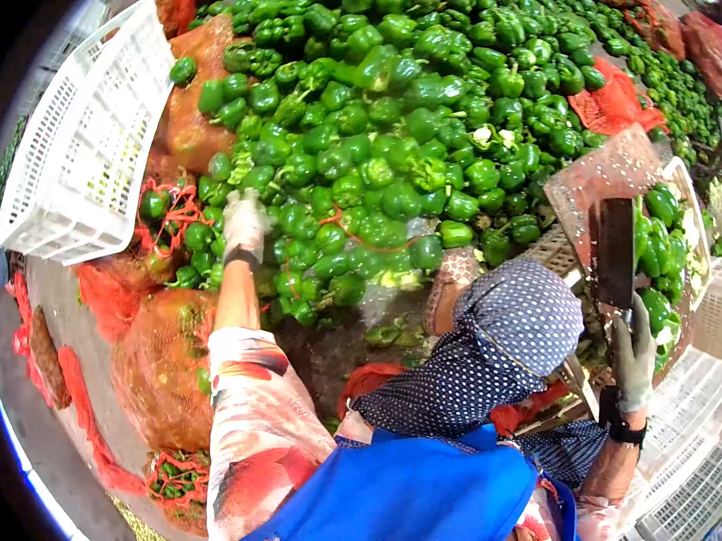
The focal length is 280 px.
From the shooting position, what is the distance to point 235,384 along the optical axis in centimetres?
24.7

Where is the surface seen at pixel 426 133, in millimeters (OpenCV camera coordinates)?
(125, -282, 507)

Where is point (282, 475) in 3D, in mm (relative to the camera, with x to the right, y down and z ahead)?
(-60, 136, 146)

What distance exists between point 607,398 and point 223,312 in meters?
0.547

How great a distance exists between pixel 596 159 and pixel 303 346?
0.746 meters

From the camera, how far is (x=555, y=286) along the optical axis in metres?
0.208

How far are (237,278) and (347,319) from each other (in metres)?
0.346

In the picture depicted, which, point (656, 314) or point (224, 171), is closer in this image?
point (656, 314)

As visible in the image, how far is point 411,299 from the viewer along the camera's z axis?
0.640 meters

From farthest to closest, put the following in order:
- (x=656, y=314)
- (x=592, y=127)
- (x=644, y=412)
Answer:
(x=592, y=127), (x=656, y=314), (x=644, y=412)

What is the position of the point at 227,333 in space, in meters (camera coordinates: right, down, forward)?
(-0.168, 0.075, 0.310)

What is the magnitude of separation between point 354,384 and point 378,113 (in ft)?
2.118

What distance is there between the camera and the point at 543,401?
1.959ft

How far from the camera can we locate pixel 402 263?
629 millimetres

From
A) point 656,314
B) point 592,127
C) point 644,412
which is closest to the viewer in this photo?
point 644,412

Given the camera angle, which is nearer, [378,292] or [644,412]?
[644,412]

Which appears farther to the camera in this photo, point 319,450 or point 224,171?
point 224,171

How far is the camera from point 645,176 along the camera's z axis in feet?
0.855

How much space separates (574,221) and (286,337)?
0.664 meters

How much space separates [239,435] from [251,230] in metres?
0.332

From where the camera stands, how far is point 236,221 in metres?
0.456

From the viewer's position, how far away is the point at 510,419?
1.814ft

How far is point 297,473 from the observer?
0.503ft
